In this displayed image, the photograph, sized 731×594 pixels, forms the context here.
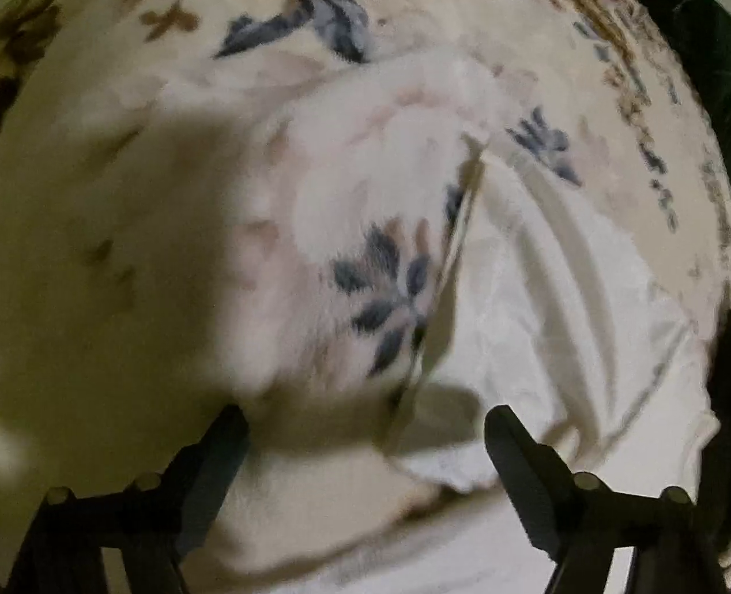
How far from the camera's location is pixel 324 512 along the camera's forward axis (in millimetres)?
103

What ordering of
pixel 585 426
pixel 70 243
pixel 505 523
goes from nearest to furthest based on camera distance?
pixel 70 243
pixel 505 523
pixel 585 426

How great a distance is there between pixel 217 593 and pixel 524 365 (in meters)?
0.15

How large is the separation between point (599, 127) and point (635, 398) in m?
0.18

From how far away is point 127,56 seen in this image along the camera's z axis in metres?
0.09

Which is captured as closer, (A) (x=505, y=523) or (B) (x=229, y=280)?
(B) (x=229, y=280)

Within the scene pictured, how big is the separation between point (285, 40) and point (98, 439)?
16.1 centimetres

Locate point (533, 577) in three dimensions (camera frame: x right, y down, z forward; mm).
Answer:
(86, 141, 122)

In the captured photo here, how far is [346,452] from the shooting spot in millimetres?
109

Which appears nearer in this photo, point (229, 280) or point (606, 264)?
point (229, 280)

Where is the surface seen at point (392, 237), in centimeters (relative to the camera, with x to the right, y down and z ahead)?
(0.9, -2.0, 11.9)

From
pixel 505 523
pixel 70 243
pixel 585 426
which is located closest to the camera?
pixel 70 243

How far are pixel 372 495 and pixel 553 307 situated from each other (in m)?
0.11

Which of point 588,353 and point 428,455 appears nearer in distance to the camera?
point 428,455

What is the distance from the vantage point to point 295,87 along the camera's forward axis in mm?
107

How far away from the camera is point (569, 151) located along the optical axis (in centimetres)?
16.0

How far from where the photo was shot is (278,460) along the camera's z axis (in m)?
0.10

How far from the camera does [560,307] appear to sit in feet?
0.47

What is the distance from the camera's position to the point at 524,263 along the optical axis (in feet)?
0.45

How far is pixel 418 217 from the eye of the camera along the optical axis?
124 millimetres

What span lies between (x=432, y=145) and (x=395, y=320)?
0.07 metres

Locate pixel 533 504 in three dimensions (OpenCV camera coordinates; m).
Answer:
(0.042, 0.051, 0.070)

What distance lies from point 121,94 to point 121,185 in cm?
3.6
